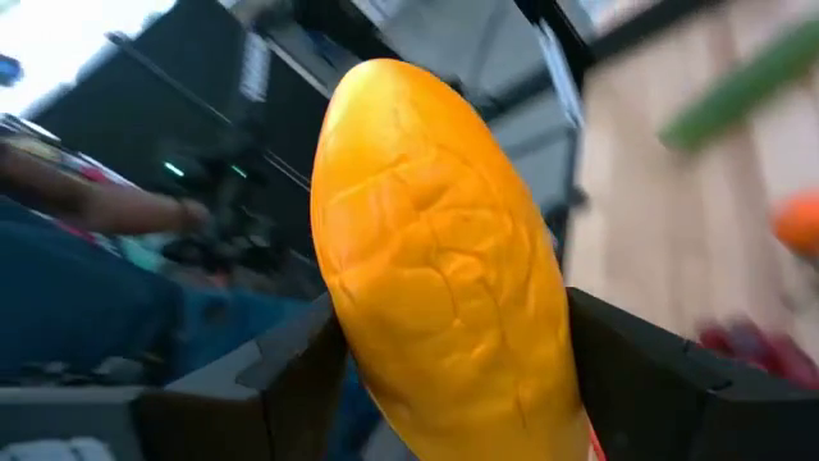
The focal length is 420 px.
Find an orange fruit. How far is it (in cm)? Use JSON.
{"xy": [442, 258], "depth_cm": 8.0}
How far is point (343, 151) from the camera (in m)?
0.085
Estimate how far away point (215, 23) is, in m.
1.852
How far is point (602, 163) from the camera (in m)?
0.511
